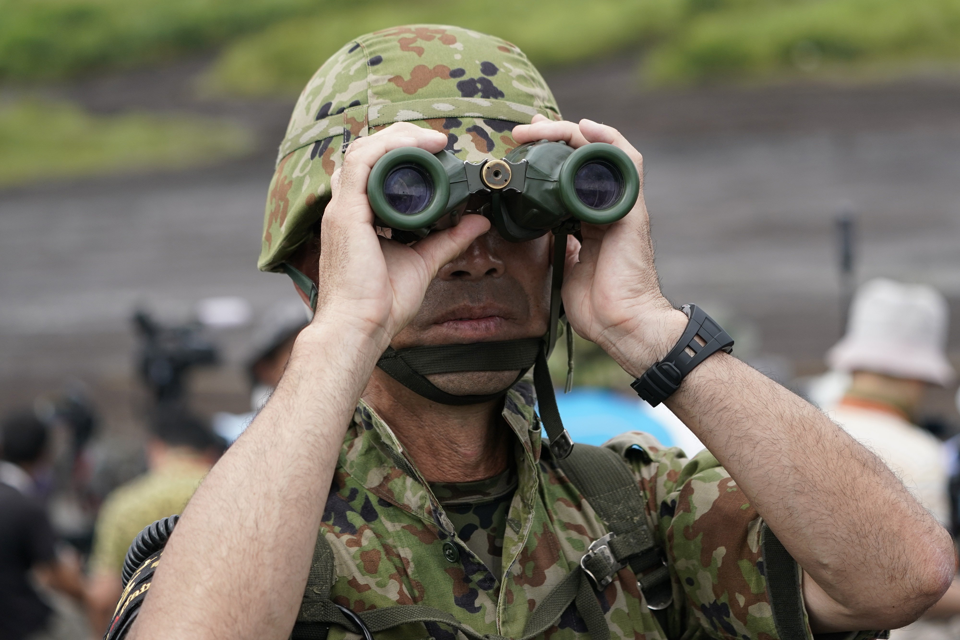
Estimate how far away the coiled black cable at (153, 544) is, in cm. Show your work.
Endpoints: (179, 515), (121, 576)
Physical size: about 16.6 cm
Apparent size = sqrt((179 - 121)^2 + (576 - 515)^2) = 84 px
Focal length: about 1900 px
Distance from the camera = focal length * physical size / apparent size = 1900 * 16.6 / 84 = 375.5 cm
